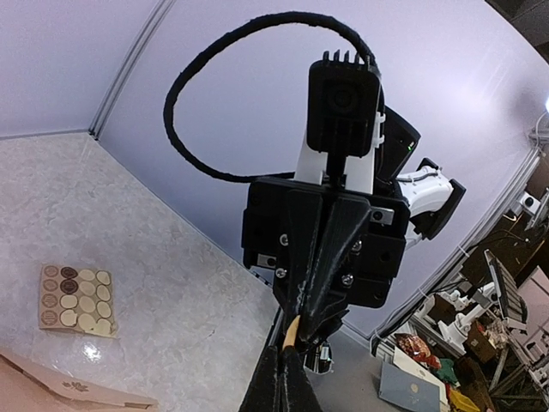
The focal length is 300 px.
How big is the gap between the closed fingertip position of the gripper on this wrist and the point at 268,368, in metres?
0.018

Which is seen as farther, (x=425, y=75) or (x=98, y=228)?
(x=425, y=75)

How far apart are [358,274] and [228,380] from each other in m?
0.359

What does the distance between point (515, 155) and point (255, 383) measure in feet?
2.725

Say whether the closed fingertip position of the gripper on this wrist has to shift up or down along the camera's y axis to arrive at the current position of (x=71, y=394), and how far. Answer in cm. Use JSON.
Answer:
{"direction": "down", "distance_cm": 14.9}

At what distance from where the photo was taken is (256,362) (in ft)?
1.602

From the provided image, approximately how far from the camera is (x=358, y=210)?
0.488ft

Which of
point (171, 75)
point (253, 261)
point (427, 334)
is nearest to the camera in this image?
point (253, 261)

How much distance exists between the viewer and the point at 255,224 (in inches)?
7.17

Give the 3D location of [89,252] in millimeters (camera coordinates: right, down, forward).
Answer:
(-312, 78, 441)

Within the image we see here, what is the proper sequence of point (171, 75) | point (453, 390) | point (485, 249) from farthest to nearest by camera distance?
1. point (453, 390)
2. point (171, 75)
3. point (485, 249)

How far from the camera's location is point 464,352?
3.505 feet

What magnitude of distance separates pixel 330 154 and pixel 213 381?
1.290ft

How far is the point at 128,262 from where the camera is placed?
0.488 metres

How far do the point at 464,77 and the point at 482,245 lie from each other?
419mm

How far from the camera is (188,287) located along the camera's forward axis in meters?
0.544

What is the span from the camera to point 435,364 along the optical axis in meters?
0.756

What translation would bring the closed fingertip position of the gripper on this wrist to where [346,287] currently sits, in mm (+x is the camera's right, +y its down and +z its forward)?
(38, -7, 64)

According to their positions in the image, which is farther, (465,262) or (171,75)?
(171,75)

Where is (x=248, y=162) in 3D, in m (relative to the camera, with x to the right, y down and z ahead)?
(-0.066, -0.108, 0.741)

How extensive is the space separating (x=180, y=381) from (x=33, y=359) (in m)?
0.205

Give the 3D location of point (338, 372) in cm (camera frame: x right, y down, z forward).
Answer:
(13.7, 36.2, 58.4)

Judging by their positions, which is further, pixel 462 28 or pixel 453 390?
pixel 453 390

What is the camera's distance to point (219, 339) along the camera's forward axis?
0.482 metres

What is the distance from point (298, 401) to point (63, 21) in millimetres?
737

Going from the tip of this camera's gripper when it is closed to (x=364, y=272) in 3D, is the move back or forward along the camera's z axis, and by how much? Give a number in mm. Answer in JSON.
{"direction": "forward", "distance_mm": 79}

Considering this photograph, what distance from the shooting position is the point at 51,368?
25.4 centimetres
